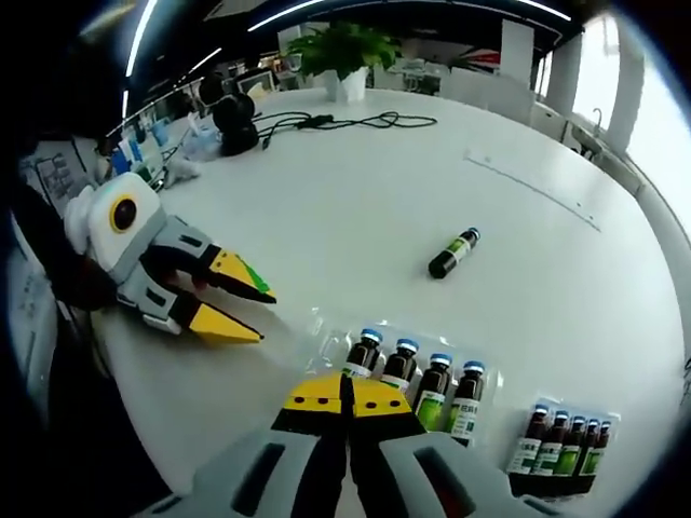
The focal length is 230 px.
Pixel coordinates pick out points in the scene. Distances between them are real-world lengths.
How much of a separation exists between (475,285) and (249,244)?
0.229 metres

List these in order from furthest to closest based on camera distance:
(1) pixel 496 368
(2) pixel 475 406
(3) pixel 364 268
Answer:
(3) pixel 364 268
(1) pixel 496 368
(2) pixel 475 406

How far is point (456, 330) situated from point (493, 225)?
14.5 cm

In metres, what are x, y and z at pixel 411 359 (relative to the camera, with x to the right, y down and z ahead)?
(0.035, 0.059, 0.128)

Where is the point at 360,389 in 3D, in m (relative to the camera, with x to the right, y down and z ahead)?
(0.002, 0.054, 0.087)

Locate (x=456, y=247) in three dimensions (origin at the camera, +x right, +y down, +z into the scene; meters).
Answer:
(0.089, -0.015, 0.186)

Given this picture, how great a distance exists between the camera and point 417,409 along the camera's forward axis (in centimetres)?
10.9

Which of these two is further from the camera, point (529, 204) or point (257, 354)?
point (529, 204)

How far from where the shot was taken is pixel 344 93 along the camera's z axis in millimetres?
615

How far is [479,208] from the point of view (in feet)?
0.799

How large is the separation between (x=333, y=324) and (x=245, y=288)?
0.070 meters

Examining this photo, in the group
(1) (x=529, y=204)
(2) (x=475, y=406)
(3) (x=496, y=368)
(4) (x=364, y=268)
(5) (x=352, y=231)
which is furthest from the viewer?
(1) (x=529, y=204)

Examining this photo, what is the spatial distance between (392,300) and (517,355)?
11.6 cm

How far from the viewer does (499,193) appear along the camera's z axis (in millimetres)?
264

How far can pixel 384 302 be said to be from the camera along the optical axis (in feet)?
0.579

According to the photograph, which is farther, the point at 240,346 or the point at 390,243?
the point at 390,243

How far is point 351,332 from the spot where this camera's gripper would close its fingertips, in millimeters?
38

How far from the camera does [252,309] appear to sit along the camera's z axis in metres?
0.179

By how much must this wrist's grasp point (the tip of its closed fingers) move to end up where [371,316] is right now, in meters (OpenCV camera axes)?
(0.002, -0.015, 0.042)

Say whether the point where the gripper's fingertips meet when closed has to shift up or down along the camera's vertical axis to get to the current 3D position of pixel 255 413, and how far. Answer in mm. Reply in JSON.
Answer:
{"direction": "down", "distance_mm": 51}

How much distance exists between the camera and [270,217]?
0.835 feet

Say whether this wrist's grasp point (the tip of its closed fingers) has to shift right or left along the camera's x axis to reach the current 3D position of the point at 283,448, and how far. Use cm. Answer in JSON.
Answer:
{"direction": "left", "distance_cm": 3.3}

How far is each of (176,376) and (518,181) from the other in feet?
1.686

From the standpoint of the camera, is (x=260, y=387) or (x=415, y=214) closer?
(x=260, y=387)

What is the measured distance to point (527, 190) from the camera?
27.3cm

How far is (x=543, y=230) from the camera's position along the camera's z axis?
8.56 inches

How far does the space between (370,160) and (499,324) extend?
0.942 ft
